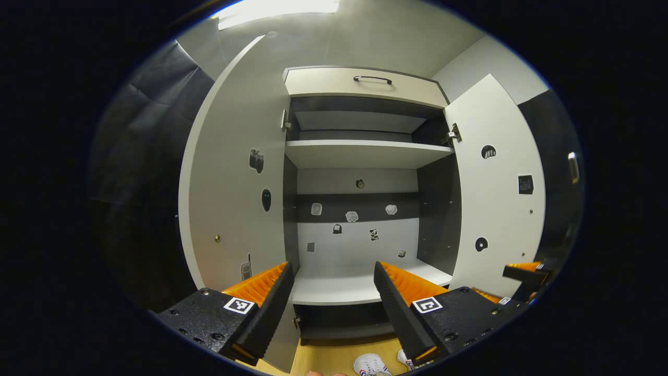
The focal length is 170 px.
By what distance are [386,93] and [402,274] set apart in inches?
21.72

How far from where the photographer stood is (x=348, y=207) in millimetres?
686

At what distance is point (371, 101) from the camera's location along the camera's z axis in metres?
0.476

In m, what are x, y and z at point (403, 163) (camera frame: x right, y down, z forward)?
(0.273, -0.118, 0.614)

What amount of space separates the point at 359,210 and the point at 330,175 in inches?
8.12

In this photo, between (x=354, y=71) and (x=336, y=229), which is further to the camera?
(x=336, y=229)

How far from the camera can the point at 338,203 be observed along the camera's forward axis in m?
0.685

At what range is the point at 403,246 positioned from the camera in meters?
0.688

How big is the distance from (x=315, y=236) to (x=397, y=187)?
43.3 centimetres

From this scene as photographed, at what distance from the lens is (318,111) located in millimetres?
564

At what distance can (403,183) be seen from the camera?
2.301 ft

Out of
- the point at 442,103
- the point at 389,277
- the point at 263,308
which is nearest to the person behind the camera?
the point at 263,308

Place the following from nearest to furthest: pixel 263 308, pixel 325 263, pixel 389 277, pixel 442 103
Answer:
pixel 263 308
pixel 389 277
pixel 442 103
pixel 325 263

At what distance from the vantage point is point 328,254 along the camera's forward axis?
680 mm

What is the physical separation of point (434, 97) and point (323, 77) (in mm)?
406

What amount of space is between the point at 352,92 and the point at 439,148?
0.339 m

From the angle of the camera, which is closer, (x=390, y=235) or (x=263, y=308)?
(x=263, y=308)

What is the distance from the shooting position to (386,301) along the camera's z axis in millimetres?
95

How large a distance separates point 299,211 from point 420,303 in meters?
0.649

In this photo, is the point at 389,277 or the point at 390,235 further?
the point at 390,235

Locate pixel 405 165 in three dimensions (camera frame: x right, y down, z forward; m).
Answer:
(0.299, -0.115, 0.649)

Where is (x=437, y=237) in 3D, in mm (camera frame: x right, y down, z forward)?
(411, 215, 547)

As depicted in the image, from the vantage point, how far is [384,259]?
2.247ft
